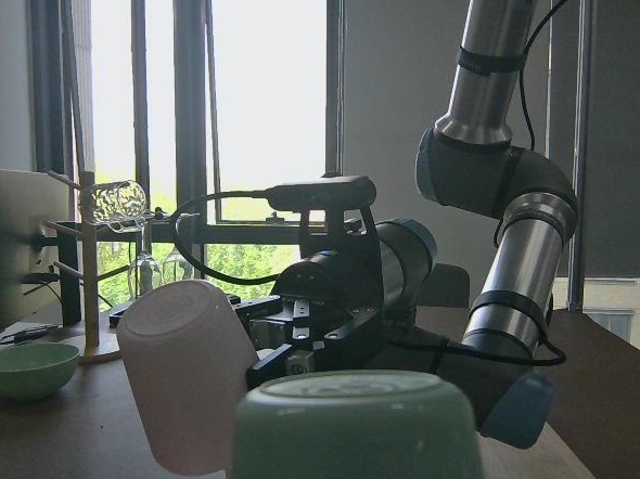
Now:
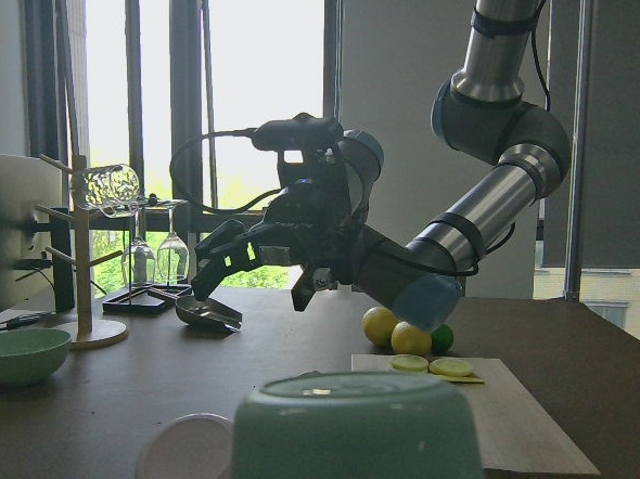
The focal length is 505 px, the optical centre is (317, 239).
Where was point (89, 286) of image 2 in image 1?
[96, 301]
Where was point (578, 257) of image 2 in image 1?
[581, 270]
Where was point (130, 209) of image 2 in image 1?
[137, 224]
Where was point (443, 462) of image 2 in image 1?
on the gripper
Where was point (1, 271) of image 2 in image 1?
[10, 286]
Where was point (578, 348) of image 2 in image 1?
[581, 360]
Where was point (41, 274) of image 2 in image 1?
[49, 288]
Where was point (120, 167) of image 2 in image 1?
[128, 183]
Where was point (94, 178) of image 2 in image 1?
[102, 194]
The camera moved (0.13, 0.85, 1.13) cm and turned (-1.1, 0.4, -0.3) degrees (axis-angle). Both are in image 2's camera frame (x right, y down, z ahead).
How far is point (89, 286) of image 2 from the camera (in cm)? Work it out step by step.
Same point in image 1: (96, 301)
Lens distortion: small
Corrected for the turn = (96, 301) rotated by (1.1, -0.4, 0.3) degrees = (92, 290)
Disparity in y = 290 - 286 = 4 px, too small to triangulate
Depth ≈ 92.7 cm
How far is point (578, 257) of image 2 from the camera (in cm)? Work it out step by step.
Same point in image 1: (581, 270)
Lens distortion: small
Corrected for the turn = (581, 270) rotated by (1.1, -0.4, 0.3) degrees = (576, 262)
Disparity in y = 262 - 257 = 5 px, too small to triangulate
Depth ≈ 128.1 cm
